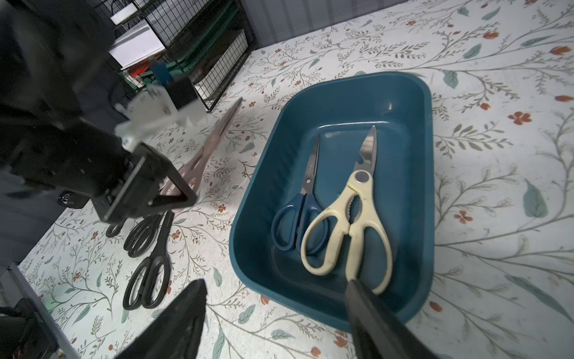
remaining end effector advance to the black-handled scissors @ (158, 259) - 6.3 in
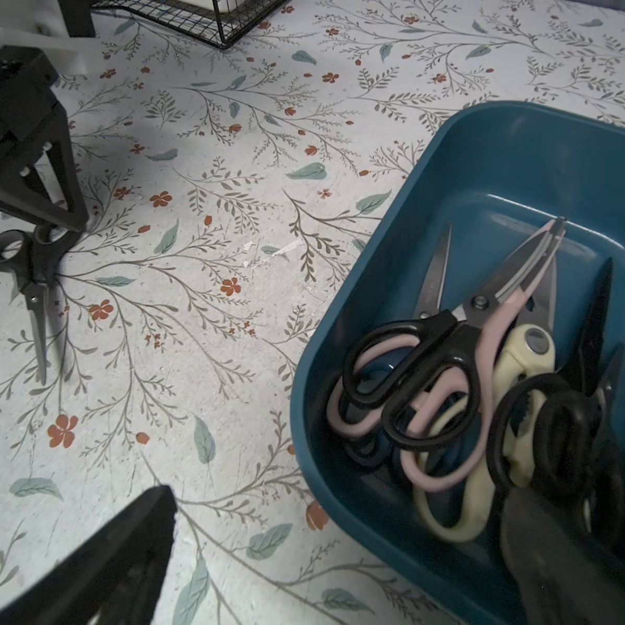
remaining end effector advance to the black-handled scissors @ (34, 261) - 6.7 in
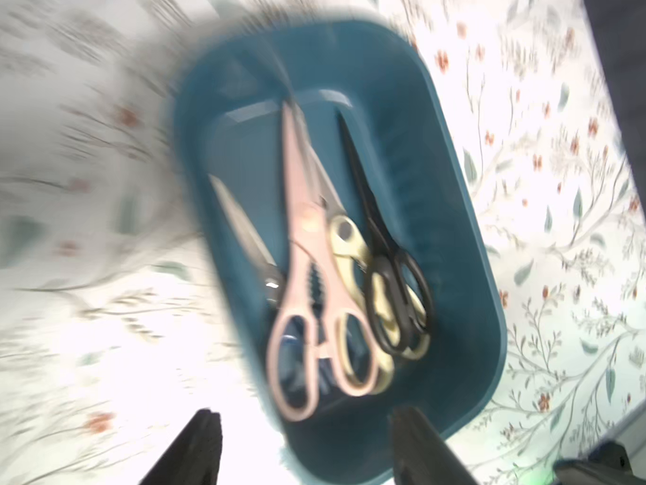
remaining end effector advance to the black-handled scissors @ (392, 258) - 5.6 in
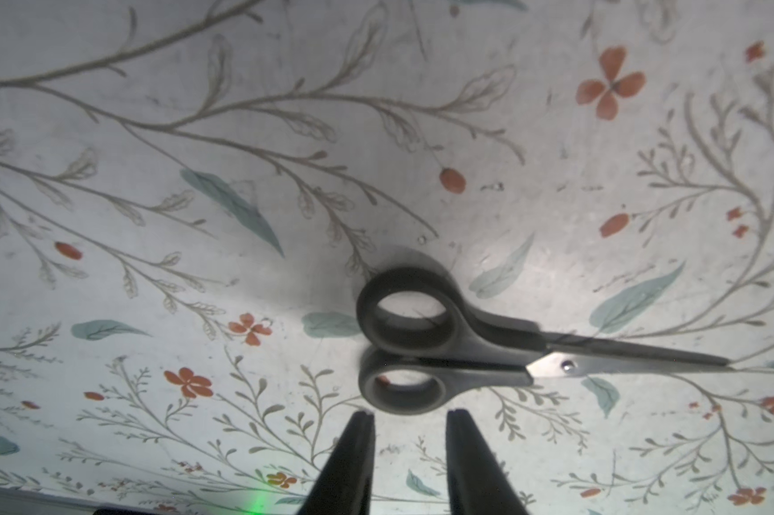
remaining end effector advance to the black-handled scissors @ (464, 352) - 0.7 in
